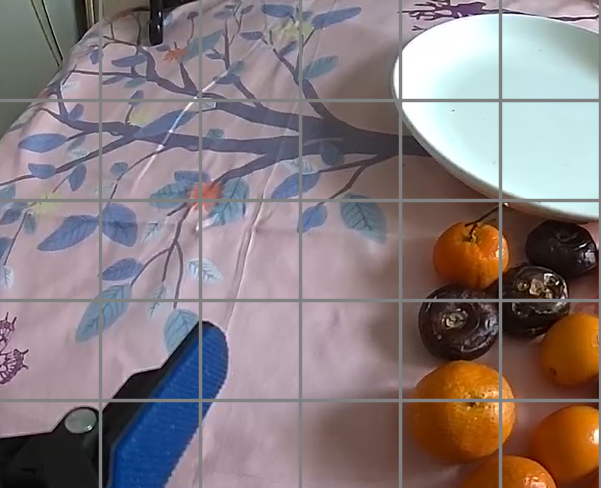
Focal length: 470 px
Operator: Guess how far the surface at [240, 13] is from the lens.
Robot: 494 millimetres
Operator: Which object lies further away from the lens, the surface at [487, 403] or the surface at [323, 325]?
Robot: the surface at [323, 325]
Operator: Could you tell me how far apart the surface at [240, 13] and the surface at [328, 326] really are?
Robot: 406 millimetres
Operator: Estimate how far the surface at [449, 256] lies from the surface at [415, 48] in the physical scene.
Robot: 199 millimetres
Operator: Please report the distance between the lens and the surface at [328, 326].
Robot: 246 millimetres
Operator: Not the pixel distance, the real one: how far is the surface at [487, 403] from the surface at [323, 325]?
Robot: 100 millimetres
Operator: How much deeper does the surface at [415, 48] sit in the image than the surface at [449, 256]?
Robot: 110 millimetres
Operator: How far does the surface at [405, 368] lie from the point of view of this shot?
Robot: 225 millimetres
